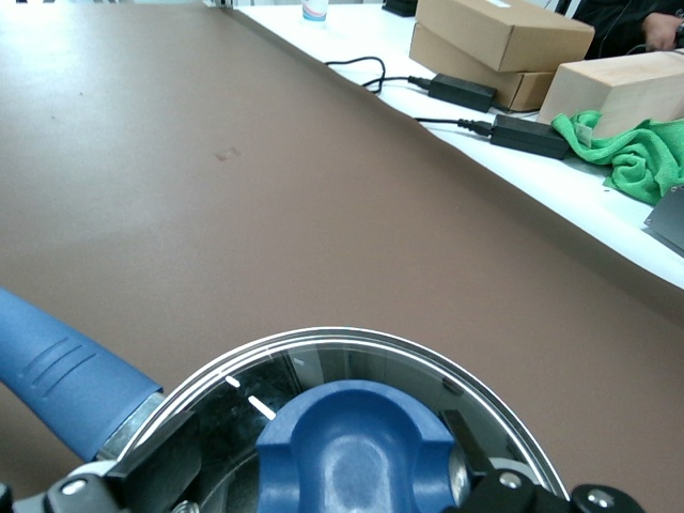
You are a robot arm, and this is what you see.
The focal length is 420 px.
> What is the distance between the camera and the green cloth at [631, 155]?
534 mm
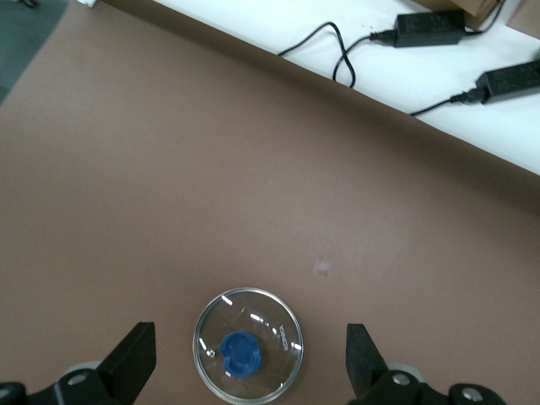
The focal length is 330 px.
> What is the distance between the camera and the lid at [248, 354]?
460 mm
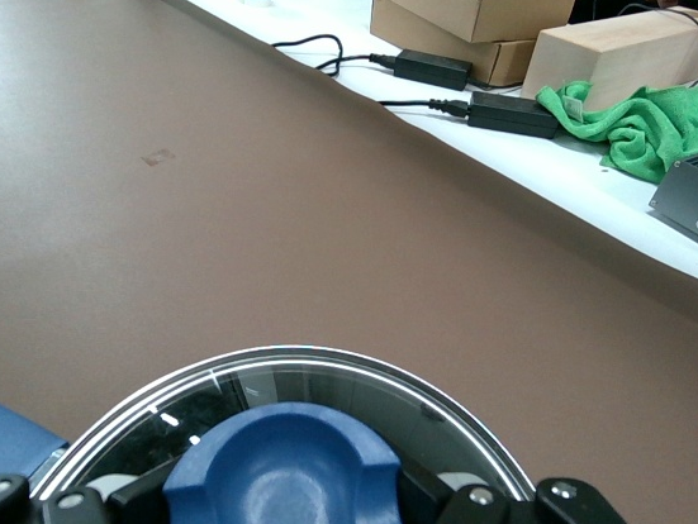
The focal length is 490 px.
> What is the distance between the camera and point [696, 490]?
273 mm
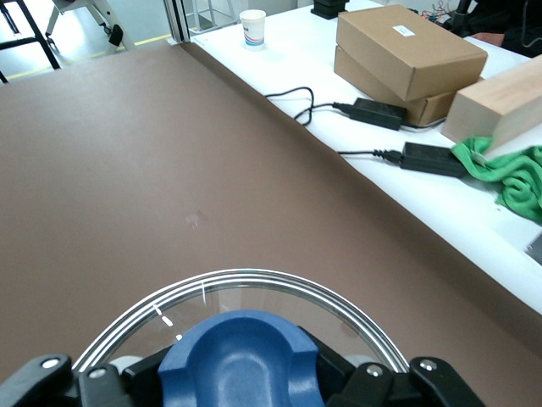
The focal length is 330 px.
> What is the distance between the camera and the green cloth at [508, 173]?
524 mm
